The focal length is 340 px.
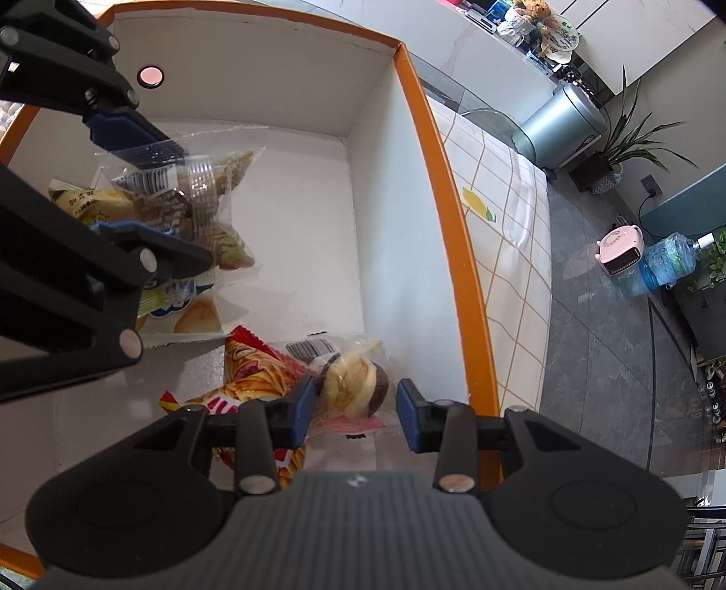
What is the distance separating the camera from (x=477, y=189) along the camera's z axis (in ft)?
1.127

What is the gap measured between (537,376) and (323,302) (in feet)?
0.735

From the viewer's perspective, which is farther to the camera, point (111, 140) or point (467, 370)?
point (467, 370)

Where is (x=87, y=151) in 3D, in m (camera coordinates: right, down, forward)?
(-0.189, -0.107, 0.160)

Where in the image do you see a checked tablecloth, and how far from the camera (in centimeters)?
(507, 226), 34.7 centimeters

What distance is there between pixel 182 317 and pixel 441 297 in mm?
135

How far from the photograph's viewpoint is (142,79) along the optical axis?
6.83 inches

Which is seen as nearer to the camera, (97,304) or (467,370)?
(97,304)

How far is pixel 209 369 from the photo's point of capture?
0.185 meters

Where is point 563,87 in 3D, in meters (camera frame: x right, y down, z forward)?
(0.827, -0.883, 0.971)

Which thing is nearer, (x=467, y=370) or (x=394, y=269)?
(x=467, y=370)

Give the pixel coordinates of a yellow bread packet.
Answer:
[195, 312]

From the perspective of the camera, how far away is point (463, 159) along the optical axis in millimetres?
354

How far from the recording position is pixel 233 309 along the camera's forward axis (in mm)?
202

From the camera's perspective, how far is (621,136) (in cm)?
114.3

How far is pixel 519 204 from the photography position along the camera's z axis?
37.4cm

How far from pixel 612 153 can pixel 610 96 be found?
1.038 ft

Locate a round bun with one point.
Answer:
[354,386]

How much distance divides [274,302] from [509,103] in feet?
5.150

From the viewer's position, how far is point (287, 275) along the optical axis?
22.3 cm
